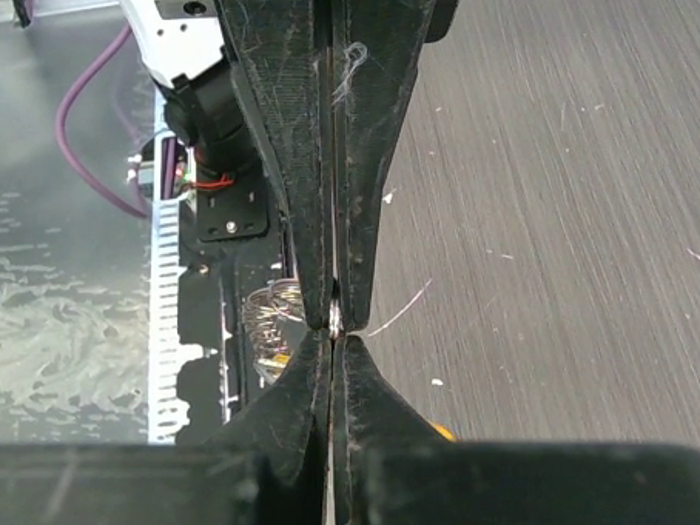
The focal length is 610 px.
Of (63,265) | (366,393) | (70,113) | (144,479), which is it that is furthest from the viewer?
(70,113)

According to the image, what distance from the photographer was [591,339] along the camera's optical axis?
0.527 meters

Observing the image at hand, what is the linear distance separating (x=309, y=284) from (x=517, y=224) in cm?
47.7

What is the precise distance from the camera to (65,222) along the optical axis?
0.611 metres

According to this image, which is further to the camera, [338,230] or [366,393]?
[338,230]

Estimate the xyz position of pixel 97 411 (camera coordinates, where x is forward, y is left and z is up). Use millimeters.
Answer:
(524, 221, -131)

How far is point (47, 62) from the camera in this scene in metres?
0.710

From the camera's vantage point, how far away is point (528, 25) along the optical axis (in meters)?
0.688

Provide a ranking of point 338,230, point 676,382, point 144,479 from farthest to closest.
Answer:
point 676,382 > point 338,230 > point 144,479

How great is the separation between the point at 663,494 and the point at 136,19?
19.37 inches

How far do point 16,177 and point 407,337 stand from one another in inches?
17.68

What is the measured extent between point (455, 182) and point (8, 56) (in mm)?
553

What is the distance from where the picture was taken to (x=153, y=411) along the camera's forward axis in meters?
0.522

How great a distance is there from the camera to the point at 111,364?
0.542 meters

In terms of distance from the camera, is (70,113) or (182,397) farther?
(70,113)

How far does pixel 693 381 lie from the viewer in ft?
1.660

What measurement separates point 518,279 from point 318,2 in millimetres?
480

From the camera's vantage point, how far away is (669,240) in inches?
22.16

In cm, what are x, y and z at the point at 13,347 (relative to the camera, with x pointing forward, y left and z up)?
(55.5, 31.4, -7.9)

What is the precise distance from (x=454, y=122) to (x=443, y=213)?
11.0cm

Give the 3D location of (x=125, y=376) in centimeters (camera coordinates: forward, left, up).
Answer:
(53.7, 20.1, -10.2)

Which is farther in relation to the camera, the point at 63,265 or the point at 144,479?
the point at 63,265

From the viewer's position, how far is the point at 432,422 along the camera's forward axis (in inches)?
19.88
